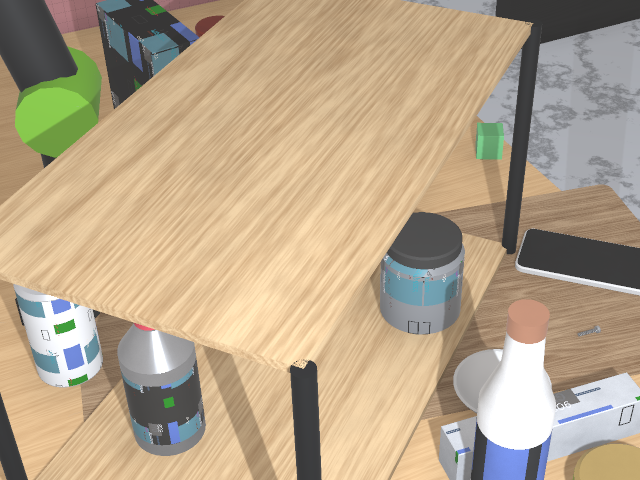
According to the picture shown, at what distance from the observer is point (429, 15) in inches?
39.95

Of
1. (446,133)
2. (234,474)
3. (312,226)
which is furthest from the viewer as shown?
(234,474)

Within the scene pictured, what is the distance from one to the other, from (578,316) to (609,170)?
182.0 cm

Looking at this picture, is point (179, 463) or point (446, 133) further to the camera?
point (179, 463)

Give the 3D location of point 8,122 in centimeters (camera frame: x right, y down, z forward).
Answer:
(-43.4, -16.4, 142.3)

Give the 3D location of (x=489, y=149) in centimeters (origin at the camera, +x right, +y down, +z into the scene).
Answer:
(21.7, -11.6, 130.8)

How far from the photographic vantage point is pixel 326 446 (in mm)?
939

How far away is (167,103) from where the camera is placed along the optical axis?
2.931ft

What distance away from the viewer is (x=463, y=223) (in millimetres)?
1212

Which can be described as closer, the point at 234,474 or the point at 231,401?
the point at 234,474

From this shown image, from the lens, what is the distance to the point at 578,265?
1.132 meters

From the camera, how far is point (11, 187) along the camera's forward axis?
4.257 feet

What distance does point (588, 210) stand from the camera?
48.24 inches

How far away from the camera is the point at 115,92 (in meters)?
1.276

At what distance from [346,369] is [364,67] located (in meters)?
0.298

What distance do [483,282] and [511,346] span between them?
363 millimetres

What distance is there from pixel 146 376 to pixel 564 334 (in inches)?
17.44
